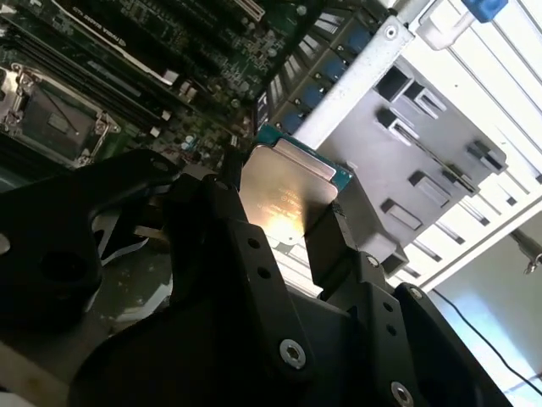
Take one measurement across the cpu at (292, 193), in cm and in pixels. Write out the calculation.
True size ~ 4.0 cm
Edges: (244, 166), (323, 212)
Size in pixels = sqrt((323 - 244)**2 + (212 - 166)**2) = 91 px
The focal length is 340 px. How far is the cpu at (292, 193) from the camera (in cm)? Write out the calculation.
Depth = focal length * true size / size in pixels = 340 * 4.0 / 91 = 14.9 cm
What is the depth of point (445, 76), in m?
0.347
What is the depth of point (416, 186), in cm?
39.2
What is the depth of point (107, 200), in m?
0.084
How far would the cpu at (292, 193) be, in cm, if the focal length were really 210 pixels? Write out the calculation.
Depth = focal length * true size / size in pixels = 210 * 4.0 / 91 = 9.2 cm
